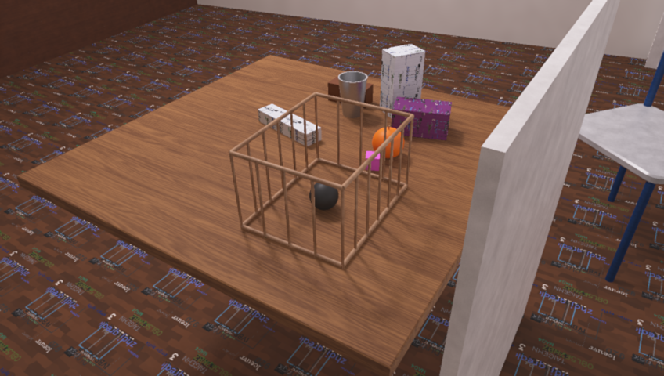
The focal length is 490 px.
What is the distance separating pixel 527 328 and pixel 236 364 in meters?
0.945

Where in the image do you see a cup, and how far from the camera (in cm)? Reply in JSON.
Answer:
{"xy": [352, 92], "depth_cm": 122.5}

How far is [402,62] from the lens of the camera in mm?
1192

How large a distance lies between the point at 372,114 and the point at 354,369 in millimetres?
771

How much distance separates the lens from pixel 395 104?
3.874 feet

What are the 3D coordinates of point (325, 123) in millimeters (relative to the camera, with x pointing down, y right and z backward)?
(-166, -17, -1254)

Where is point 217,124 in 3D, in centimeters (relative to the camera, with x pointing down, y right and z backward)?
(-16.2, -29.5, -125.5)

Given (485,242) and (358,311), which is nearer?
(485,242)

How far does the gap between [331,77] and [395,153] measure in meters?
0.525

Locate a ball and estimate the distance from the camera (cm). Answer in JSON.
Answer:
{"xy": [324, 197], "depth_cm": 91.5}

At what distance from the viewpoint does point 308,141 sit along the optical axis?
1.152 metres

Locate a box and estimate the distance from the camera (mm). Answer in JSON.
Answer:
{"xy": [285, 128], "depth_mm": 1191}

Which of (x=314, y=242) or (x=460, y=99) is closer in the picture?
(x=314, y=242)

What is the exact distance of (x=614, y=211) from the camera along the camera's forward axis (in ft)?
6.911

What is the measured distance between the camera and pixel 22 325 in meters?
1.644

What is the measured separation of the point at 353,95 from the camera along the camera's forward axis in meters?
1.231

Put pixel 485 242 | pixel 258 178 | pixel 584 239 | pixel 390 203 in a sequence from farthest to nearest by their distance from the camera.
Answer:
pixel 584 239 → pixel 390 203 → pixel 258 178 → pixel 485 242

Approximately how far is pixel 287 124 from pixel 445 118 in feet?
1.228

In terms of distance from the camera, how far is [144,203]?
979mm

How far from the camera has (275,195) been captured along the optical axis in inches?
38.54
